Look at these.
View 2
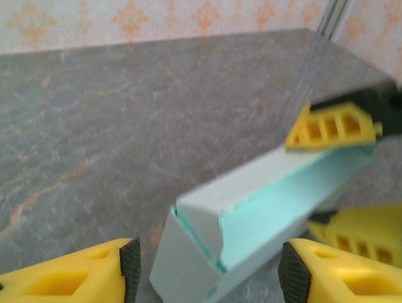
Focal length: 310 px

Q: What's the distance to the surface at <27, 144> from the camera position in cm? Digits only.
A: 30.7
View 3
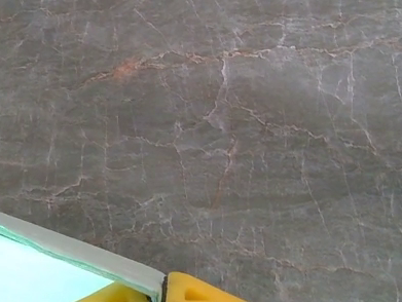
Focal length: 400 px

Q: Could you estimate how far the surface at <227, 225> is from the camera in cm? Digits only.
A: 21.3
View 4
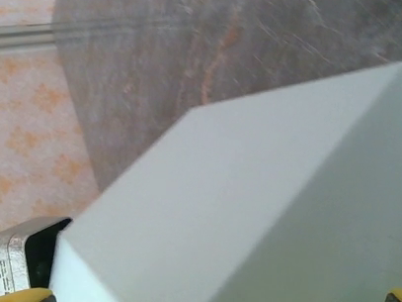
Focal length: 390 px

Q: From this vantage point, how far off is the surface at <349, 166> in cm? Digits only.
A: 9.7
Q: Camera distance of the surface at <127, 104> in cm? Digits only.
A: 45.5
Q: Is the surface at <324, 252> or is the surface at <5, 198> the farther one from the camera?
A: surface at <5, 198>
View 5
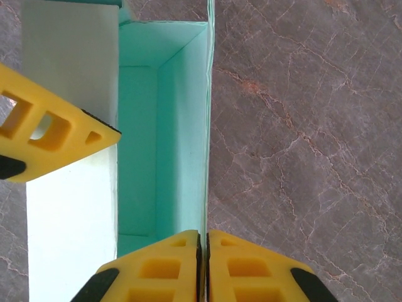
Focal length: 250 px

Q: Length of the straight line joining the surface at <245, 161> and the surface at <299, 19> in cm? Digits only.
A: 12.9
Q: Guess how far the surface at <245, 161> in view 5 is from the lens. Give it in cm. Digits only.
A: 21.4
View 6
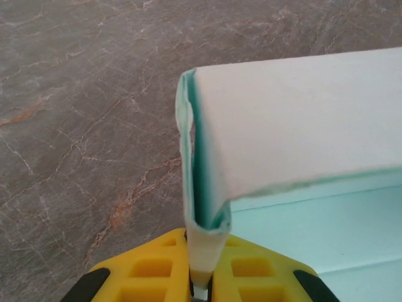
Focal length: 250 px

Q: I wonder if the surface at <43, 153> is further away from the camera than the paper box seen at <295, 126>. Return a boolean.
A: true
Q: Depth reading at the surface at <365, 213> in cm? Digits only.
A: 13.8
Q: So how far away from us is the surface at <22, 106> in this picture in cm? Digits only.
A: 17.1
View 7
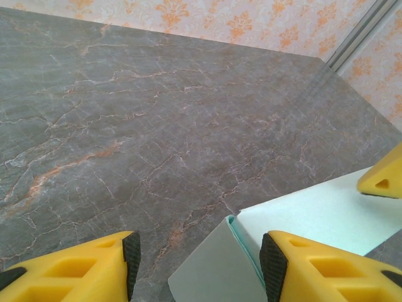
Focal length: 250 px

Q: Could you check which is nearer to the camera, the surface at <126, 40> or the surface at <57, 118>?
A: surface at <57, 118>
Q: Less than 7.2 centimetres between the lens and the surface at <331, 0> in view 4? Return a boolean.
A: false
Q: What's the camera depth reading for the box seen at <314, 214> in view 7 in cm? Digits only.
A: 12.7
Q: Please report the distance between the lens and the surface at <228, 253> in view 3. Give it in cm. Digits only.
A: 20.9
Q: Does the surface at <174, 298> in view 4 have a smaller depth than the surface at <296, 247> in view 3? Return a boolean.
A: true
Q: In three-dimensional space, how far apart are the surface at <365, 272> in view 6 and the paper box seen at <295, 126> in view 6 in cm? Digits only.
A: 12.2
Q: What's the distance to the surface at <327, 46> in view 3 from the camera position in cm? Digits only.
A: 23.7
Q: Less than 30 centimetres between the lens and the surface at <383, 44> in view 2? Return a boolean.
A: false
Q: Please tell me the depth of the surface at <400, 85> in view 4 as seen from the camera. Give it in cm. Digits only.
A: 10.6
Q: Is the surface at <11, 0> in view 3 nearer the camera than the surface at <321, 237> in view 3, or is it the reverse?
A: surface at <321, 237> in view 3
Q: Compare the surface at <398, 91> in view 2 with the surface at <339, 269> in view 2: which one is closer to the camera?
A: surface at <339, 269> in view 2
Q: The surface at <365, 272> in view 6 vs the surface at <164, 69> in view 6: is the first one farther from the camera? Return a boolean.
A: false
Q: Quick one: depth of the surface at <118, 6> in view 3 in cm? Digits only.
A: 26.3
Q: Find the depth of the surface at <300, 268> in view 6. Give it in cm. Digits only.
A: 6.4
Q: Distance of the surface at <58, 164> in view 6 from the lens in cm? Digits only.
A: 15.3
